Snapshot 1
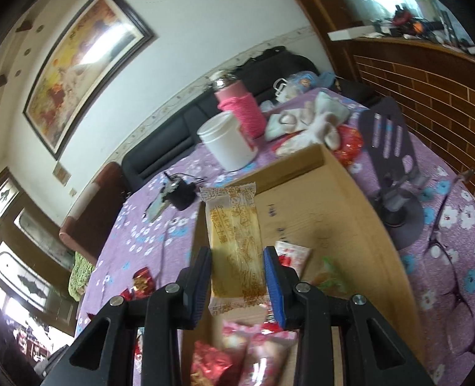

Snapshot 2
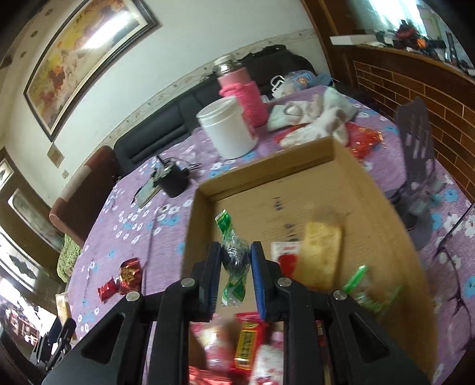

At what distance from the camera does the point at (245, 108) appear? 36.3 cm
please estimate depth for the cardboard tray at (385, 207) 12.1 cm
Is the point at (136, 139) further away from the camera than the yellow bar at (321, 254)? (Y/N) Y
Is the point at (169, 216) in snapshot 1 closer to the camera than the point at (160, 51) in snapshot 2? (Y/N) Y
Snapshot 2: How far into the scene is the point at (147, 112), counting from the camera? 141.0 cm
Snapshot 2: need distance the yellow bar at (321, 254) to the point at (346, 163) 11.7 cm
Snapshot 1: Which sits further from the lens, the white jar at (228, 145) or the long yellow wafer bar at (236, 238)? the white jar
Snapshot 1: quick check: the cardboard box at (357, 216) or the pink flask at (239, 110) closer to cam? the cardboard box
